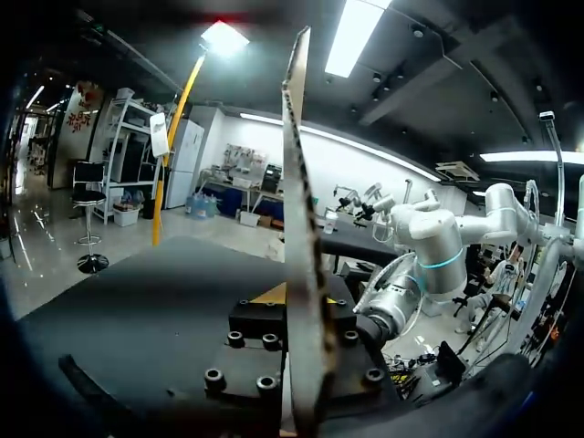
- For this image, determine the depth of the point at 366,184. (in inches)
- I'd estimate 195.2 in.
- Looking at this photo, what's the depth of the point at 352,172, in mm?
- Estimated at 4913 mm.
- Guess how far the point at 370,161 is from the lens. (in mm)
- 4927 mm, roughly.
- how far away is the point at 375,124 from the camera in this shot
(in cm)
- 436.5 cm from the camera.
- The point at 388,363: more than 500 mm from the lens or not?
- Yep
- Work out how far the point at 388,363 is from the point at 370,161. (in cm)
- 493.0 cm or so.
